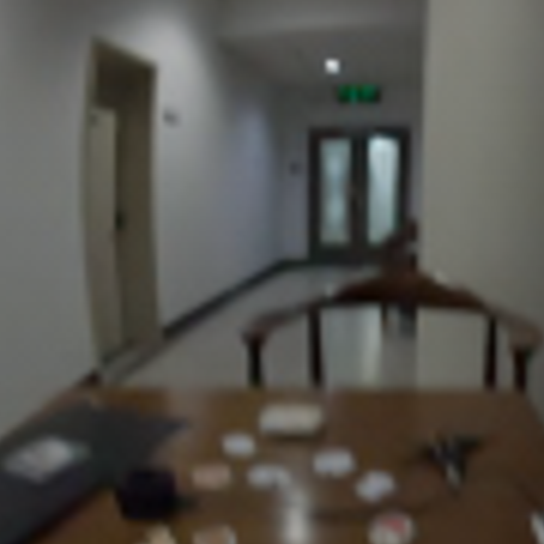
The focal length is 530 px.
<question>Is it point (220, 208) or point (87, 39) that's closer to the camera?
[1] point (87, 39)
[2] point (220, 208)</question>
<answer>1</answer>
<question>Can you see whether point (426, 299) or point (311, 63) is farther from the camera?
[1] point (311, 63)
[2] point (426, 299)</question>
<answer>1</answer>
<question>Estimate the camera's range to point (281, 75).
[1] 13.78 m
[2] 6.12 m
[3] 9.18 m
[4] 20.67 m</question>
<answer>2</answer>
